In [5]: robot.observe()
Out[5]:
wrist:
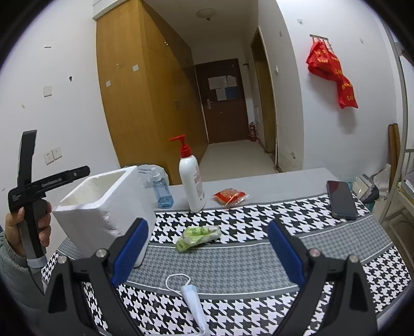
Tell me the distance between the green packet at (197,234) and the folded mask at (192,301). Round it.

Close to 14 centimetres.

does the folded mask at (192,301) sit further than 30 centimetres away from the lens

No

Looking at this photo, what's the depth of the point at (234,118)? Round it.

Around 360 centimetres.

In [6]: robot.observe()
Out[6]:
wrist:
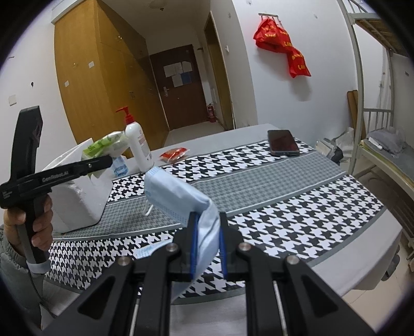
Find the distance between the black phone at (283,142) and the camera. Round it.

That's 39 centimetres.

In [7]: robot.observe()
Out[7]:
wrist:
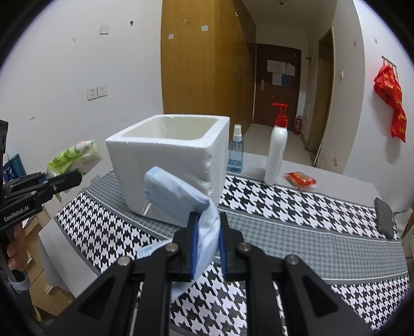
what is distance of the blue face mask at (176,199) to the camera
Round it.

Estimated at 12 centimetres.

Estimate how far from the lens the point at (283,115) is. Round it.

30 centimetres, roughly.

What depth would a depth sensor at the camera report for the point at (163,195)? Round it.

Approximately 13 centimetres.

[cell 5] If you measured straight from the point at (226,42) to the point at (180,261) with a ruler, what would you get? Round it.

Around 417 centimetres.

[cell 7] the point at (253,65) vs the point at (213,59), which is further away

The point at (253,65) is further.

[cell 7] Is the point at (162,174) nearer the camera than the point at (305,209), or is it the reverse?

The point at (162,174), by the look of it.

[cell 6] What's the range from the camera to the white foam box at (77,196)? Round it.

Looks like 24 centimetres.

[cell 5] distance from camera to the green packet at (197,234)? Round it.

About 29 centimetres from the camera.

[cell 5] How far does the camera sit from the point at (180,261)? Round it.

I'd say 28 centimetres.

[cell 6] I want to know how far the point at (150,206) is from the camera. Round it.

I'd estimate 30 centimetres.

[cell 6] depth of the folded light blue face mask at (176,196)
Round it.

Roughly 13 centimetres.

